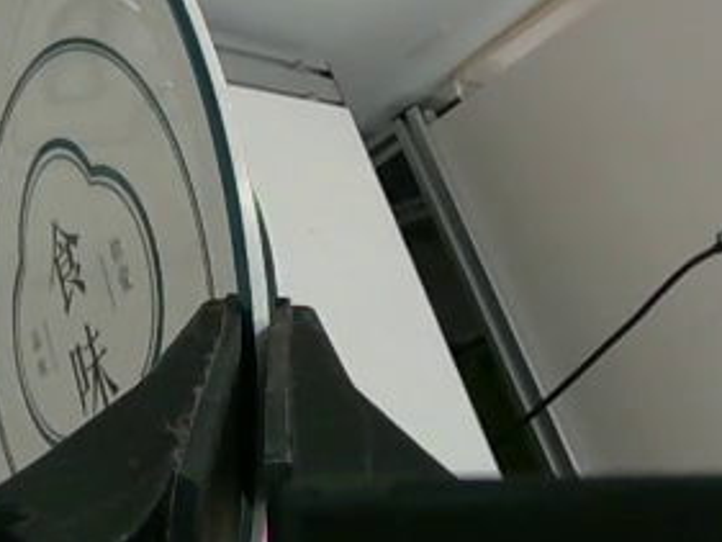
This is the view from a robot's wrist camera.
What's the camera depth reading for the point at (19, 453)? 20.3 cm
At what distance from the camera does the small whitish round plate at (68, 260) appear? 18.2 cm
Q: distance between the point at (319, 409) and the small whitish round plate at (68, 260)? 9.6 cm
